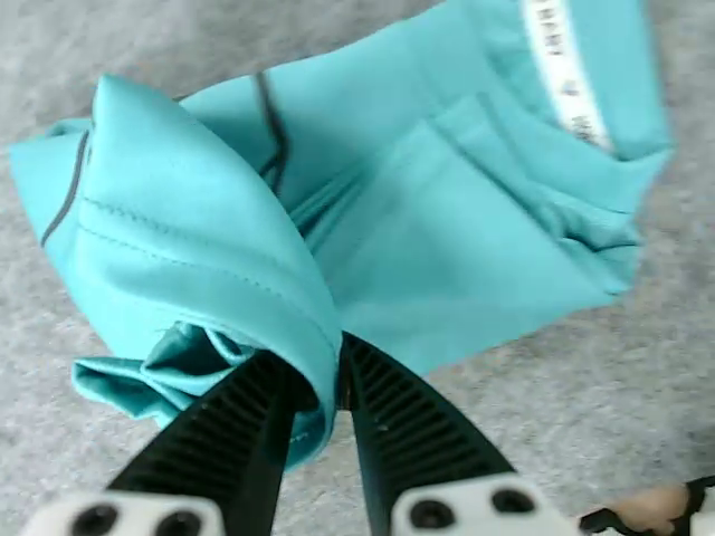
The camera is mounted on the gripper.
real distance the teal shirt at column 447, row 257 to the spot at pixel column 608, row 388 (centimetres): 9.9
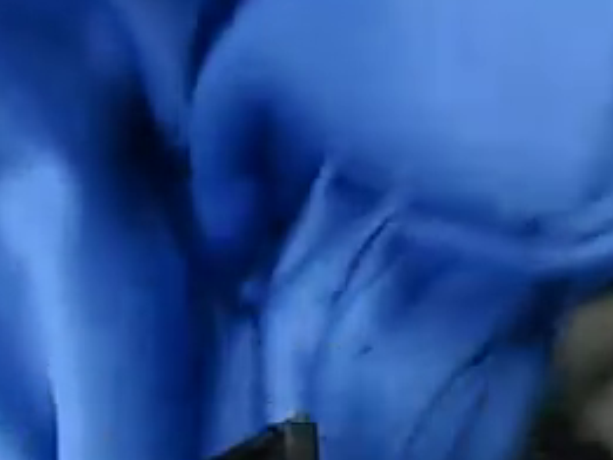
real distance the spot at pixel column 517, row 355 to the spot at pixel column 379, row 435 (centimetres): 2.1
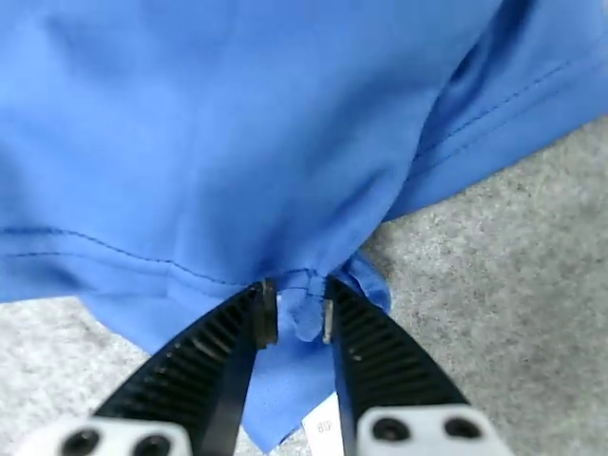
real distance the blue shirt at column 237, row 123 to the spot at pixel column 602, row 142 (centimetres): 10.9
